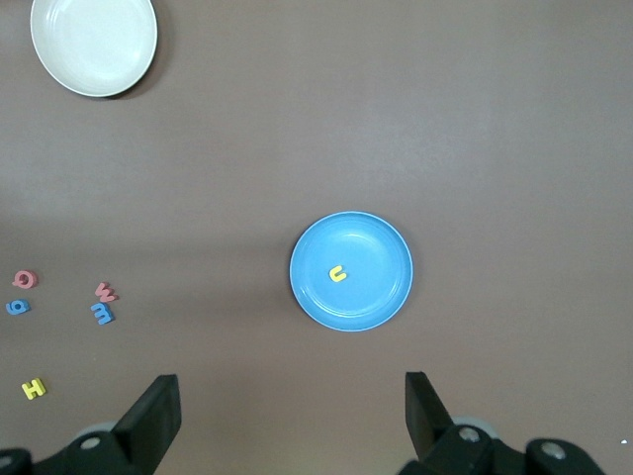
Kindly provide the distance between the surface at (438, 352) and the blue plate at pixel (376, 297).
A) 3.9 inches
B) 5.8 inches

B

Estimate depth: the blue plate at pixel (376, 297).
A) 25.1 inches
B) 10.7 inches
C) 38.3 inches
D) 16.4 inches

A

What's the z-distance of the surface at (543, 145) from the camera?
A) 23.7 inches
B) 12.9 inches

A

Estimate, in the real 3D scene, the distance from the surface at (302, 244) to the surface at (611, 356).
A) 21.9 inches
B) 12.8 inches

A

Say how far the surface at (303, 135) is from the surface at (543, 145).
A) 15.0 inches
B) 9.3 inches

A

Find the distance between the surface at (596, 450) and the surface at (476, 66).
A) 40.1 inches
B) 27.0 inches
C) 18.2 inches

B

how about the surface at (302, 244), is it farther than 10 inches from the camera
A) Yes
B) No

A

How far does the surface at (476, 66) lie from the point of view of this shot?
A) 12.9 inches
B) 23.3 inches

B

